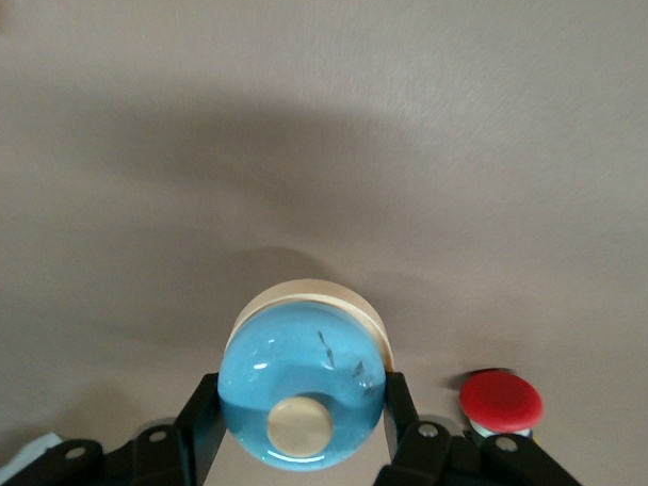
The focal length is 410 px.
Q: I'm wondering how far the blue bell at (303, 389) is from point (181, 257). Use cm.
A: 10.3 centimetres.
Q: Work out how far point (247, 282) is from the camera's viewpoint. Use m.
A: 0.200 metres.
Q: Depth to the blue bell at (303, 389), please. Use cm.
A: 12.2 centimetres.
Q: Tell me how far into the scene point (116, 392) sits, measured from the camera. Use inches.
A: 8.7 inches.
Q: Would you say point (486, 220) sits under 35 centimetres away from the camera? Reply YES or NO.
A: YES.
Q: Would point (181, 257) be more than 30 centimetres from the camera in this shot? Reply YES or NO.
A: NO.
